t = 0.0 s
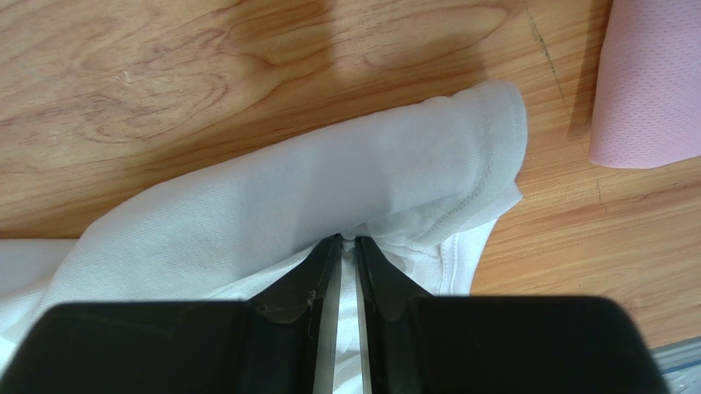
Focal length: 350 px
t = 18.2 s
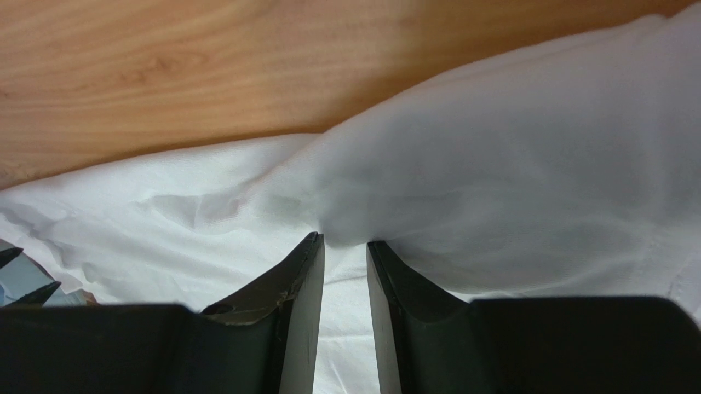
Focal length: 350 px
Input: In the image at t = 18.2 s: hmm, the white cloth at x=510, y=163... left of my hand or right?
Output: Right.
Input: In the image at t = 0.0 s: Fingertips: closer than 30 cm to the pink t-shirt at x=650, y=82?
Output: Yes.
